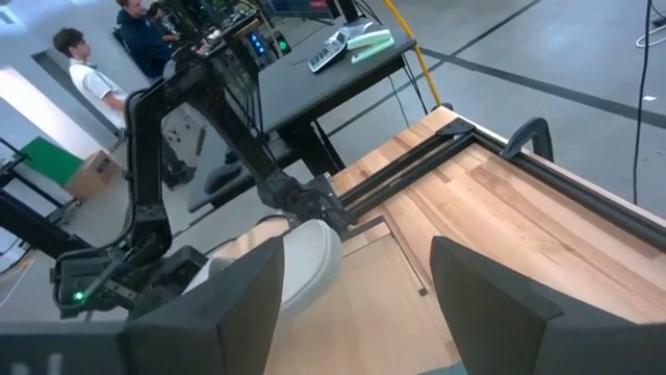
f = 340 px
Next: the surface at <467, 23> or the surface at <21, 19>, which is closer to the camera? the surface at <467, 23>
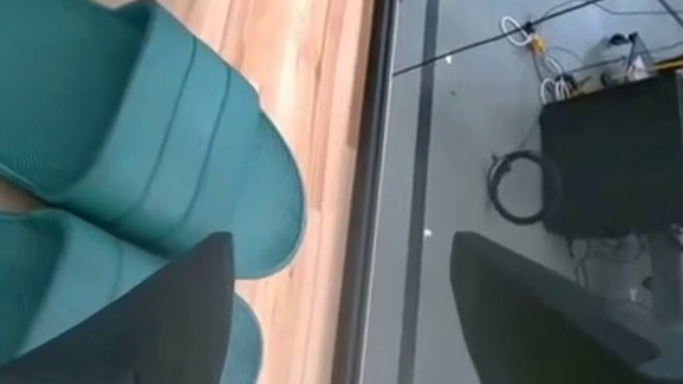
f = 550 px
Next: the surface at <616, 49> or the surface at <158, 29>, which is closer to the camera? the surface at <158, 29>
